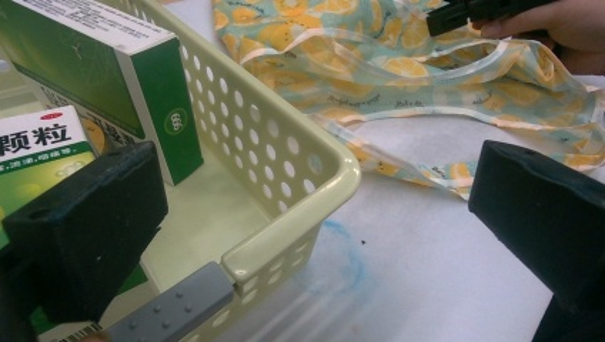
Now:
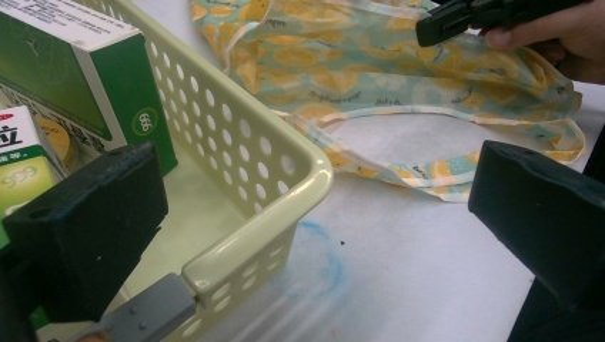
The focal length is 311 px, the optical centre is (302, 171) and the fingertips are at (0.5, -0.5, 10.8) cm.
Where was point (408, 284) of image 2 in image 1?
[429, 284]
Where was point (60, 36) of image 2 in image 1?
[104, 41]
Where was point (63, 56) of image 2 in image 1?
[105, 59]
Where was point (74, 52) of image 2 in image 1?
[116, 55]
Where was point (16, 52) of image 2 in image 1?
[61, 55]
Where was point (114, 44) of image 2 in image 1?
[152, 48]
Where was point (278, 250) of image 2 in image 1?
[303, 246]
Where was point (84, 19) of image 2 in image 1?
[124, 24]
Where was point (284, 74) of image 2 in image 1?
[303, 80]
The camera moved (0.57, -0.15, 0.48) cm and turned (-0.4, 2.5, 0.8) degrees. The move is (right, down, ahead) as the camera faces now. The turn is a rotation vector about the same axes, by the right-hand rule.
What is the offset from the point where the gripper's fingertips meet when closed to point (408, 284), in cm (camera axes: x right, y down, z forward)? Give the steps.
In image 1: (429, 284)
Lens distortion: small
Corrected for the turn = (429, 284) rotated by (0.4, -2.5, -0.8) degrees = (415, 278)
Shift in x = 415 - 408 = 7 px, too small to triangulate
Depth ≈ 17.9 cm
Right of the camera = (x - centre x) * depth / focal length = (408 - 302) * 17.9 / 311 = 6.1 cm
Down from the camera = (y - centre y) * depth / focal length = (284 - 171) * 17.9 / 311 = 6.5 cm
Offset = (right, down, depth) - fingertips = (6.1, 6.5, 17.9) - (0.5, -0.5, 10.8) = (5.6, 7.0, 7.1) cm
Between the fingers? no
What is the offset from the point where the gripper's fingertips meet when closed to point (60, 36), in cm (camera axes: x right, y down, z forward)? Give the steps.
In image 1: (104, 41)
Lens distortion: small
Corrected for the turn = (104, 41) rotated by (0.4, -2.5, -0.8) degrees = (82, 37)
Shift in x = 82 - 60 = 22 px
Pixels from centre = 82 - 302 = -220 px
Depth = (focal length * move right - pixels from centre * move ahead) / shift = (311 * 0.57 - (-220) * 0.48) / 22 = (177.27 - (-105.6)) / 22 = 282.87 / 22 = 12.9 cm
Right of the camera ≈ -10.2 cm
Down from the camera ≈ -5.7 cm
Offset = (right, down, depth) - fingertips = (-10.2, -5.7, 12.9) - (0.5, -0.5, 10.8) = (-10.7, -5.2, 2.1) cm
Between the fingers? no
